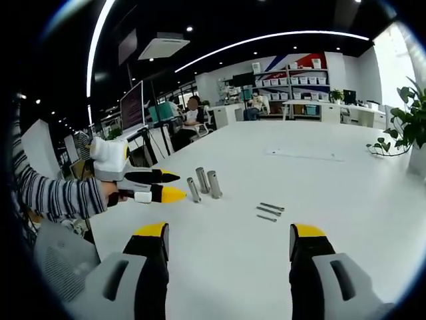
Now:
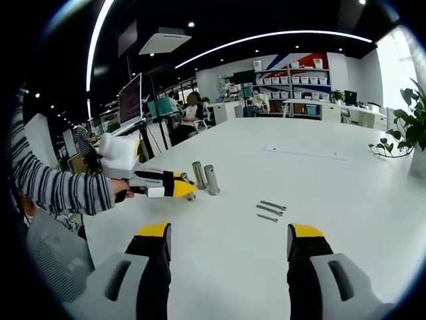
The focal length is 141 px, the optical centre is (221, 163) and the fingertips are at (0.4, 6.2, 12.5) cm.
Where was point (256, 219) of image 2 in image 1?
[256, 220]
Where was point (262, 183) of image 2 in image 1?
[262, 185]
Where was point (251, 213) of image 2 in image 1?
[252, 215]
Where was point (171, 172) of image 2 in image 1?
[178, 176]
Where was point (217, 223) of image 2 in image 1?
[219, 225]
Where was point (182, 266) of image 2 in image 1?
[182, 267]
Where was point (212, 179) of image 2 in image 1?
[214, 184]
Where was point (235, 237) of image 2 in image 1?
[236, 236]
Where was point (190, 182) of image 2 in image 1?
[194, 186]
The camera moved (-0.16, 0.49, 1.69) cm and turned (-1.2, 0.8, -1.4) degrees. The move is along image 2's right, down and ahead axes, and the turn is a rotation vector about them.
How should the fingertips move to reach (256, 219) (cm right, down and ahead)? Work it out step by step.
In image 1: (256, 220)
Lens distortion: small
Without the rotation = (256, 220) rotated by (1.2, -0.8, 1.4) degrees = (252, 217)
Parallax in x = 252 - 256 = -4 px, too small to triangulate
Depth by eye ≈ 22.3 cm
Right of the camera ≈ 5.8 cm
Down from the camera ≈ 9.6 cm
From the fingertips = (right, down, depth) - fingertips = (5.8, 9.6, 22.3) - (0.4, 6.2, 12.5) = (5.4, 3.4, 9.8) cm
Would closing now pinch that exact spot? no
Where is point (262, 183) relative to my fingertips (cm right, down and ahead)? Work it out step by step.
In image 1: (262, 185)
Lens distortion: small
Without the rotation = (262, 185) rotated by (1.2, -0.8, 1.4) degrees = (259, 183)
Parallax in x = 259 - 262 = -3 px, too small to triangulate
Depth by eye ≈ 31.0 cm
Right of the camera ≈ 9.3 cm
Down from the camera ≈ 4.5 cm
From the fingertips = (right, down, depth) - fingertips = (9.3, 4.5, 31.0) - (0.4, 6.2, 12.5) = (8.9, -1.7, 18.5) cm
Would closing now pinch that exact spot? no
